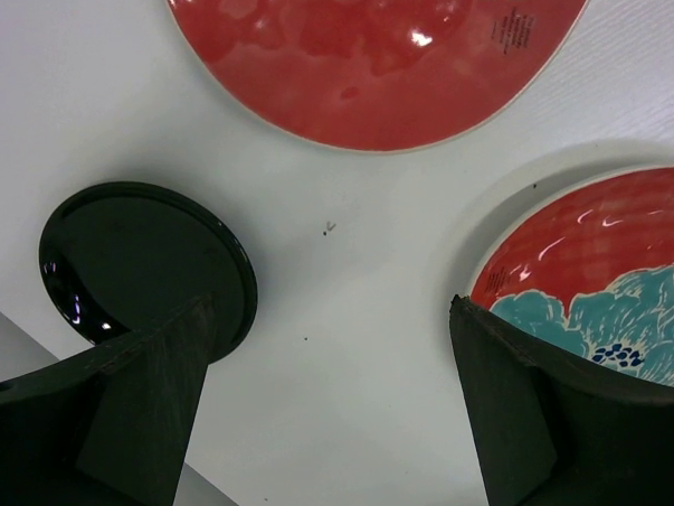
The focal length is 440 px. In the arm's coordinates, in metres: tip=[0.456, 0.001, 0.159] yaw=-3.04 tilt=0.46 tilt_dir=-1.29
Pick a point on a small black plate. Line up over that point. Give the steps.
Small black plate: at (129, 251)
Spot straight below the gripper: (358, 189)
Offset right in the image ≈ -0.155 m
Offset up in the image ≈ -0.040 m
Image right, in the arm's axes = (cos(yaw), sin(yaw)) = (cos(-3.04), sin(-3.04)) = (-0.995, -0.101)
Image up, in the arm's axes = (-sin(yaw), cos(yaw)) = (0.101, -0.995)
Move = offset right × image right + offset up × image up = -0.155 × (-0.995, -0.101) + (-0.040) × (0.101, -0.995) = (0.150, 0.055) m
New position = tip + move = (0.456, 0.001) + (0.150, 0.055) = (0.606, 0.056) m
Length of the move = √(0.150² + 0.055²) = 0.160 m
Lined up already (within 0.02 m)? 0.160 ≥ 0.02, so no
